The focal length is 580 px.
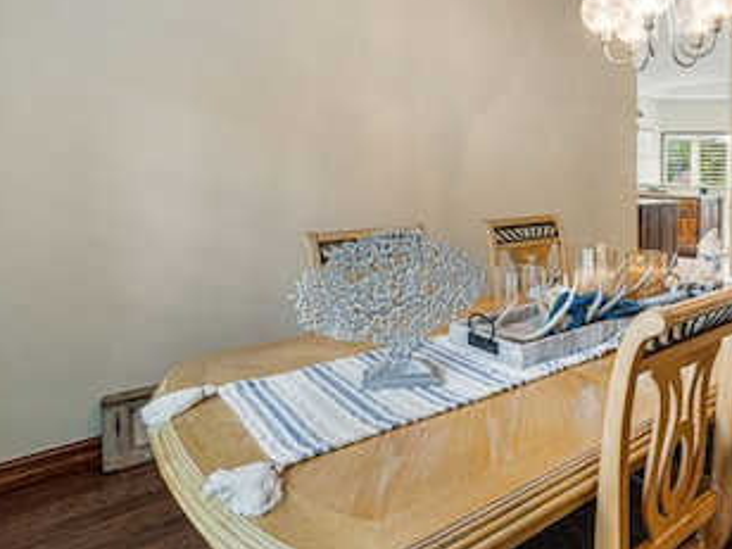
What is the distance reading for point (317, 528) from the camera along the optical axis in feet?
3.22

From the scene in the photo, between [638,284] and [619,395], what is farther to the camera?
[638,284]

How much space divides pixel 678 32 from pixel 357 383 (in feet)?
6.42

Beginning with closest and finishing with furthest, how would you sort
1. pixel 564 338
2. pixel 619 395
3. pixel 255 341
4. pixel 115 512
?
pixel 619 395
pixel 564 338
pixel 115 512
pixel 255 341

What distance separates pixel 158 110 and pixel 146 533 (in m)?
1.66

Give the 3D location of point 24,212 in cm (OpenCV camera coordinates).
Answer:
(-128, -28, 259)

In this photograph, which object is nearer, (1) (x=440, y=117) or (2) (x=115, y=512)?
(2) (x=115, y=512)

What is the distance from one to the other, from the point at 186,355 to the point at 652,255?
2124 mm

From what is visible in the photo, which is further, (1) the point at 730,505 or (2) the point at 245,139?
(2) the point at 245,139

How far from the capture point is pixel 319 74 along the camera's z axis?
3.09 meters

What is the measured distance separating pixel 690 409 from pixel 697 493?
0.92 feet

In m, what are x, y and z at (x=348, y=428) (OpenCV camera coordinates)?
(-0.02, 0.30, 1.29)

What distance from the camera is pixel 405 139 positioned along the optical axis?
342 centimetres

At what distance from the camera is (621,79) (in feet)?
14.4

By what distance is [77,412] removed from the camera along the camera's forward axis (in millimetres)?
2804

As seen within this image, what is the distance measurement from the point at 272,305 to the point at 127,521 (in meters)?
1.05

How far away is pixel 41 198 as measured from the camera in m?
2.60

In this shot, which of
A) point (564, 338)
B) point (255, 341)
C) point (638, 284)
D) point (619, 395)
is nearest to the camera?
point (619, 395)

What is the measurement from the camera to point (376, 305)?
55.1 inches

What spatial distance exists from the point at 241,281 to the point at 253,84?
96 centimetres

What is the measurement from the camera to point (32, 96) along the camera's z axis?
8.26 ft

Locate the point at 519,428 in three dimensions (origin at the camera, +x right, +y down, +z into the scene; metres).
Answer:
(0.33, 0.31, 1.23)

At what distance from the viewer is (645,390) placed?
1302mm
